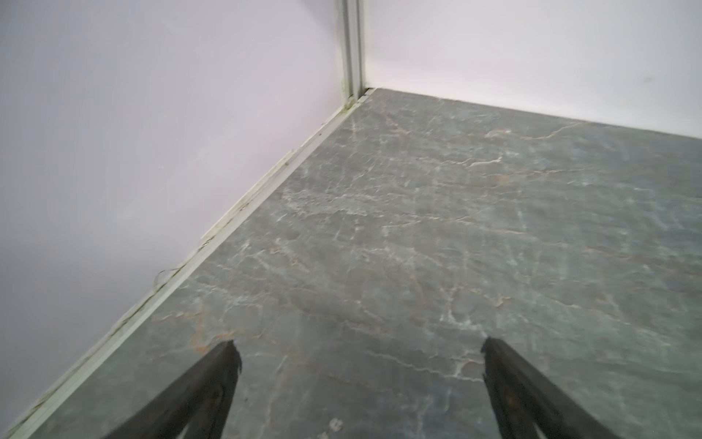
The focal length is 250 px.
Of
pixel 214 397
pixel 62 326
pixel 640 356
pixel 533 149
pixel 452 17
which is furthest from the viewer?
pixel 452 17

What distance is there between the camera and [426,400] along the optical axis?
147 millimetres

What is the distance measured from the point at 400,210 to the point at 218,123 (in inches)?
8.24

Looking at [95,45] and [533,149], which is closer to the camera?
[95,45]

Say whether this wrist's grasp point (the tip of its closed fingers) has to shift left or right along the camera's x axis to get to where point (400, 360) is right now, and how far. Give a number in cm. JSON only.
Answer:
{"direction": "right", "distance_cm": 3.0}

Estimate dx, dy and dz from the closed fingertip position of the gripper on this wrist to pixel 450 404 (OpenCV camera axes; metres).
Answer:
(0.056, 0.053, 0.051)

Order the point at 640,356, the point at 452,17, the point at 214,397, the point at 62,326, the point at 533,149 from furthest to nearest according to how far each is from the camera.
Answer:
1. the point at 452,17
2. the point at 533,149
3. the point at 62,326
4. the point at 640,356
5. the point at 214,397

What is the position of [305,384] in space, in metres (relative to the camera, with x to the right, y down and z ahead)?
(-0.032, 0.100, 0.157)

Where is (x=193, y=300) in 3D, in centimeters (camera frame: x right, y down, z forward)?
(-13.2, 6.4, 20.1)

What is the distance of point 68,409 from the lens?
6.25 inches

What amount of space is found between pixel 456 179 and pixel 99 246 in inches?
12.95

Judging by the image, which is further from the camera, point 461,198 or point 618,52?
point 618,52

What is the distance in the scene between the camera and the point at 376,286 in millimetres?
196

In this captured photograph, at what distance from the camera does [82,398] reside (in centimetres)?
16.2

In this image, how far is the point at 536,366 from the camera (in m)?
0.154

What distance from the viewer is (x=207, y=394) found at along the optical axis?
7.8 cm

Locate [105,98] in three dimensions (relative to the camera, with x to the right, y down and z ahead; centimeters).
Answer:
(-18.3, -8.0, 17.9)

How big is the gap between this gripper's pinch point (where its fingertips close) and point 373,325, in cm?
8.7

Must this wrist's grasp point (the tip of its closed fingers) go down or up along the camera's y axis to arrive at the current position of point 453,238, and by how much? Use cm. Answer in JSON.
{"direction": "up", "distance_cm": 3.2}

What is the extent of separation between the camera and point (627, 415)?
0.136m

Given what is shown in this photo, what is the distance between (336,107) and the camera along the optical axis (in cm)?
43.7

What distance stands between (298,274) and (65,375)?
0.568 ft

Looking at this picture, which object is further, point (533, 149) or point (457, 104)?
point (457, 104)

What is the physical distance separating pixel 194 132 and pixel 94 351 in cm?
18.3

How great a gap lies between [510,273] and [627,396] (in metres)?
0.084

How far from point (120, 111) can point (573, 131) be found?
47.1cm

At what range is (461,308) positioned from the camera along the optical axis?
181 mm
